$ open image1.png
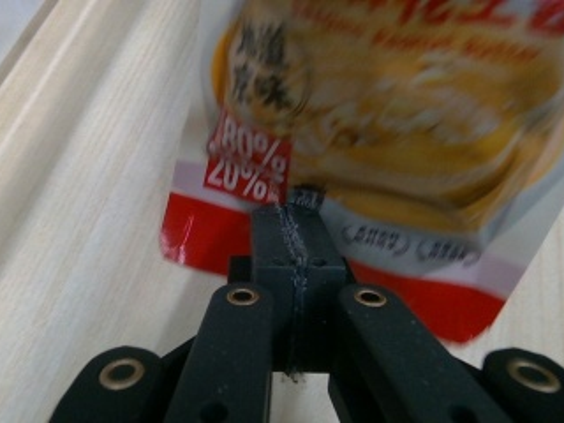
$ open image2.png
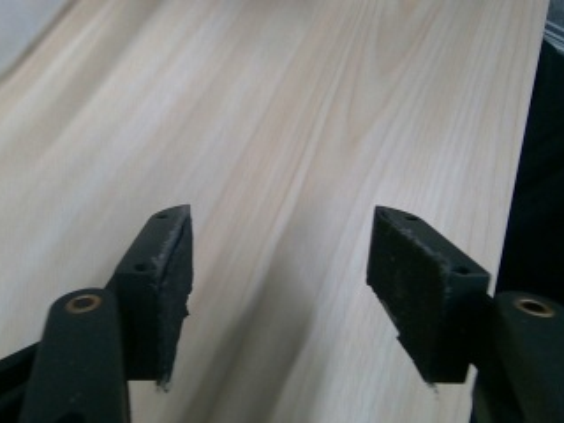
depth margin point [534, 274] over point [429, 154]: 73mm.
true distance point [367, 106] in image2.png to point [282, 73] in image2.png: 38mm.
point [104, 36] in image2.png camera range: 149mm.
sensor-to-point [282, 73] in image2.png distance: 162mm.
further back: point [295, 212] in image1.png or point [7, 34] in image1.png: Point [7, 34] in image1.png.
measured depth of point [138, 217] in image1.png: 113mm.
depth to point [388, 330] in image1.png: 62mm.
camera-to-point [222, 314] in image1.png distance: 64mm.
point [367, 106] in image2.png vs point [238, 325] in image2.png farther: Point [367, 106] in image2.png.
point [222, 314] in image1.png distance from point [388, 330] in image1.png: 27mm.
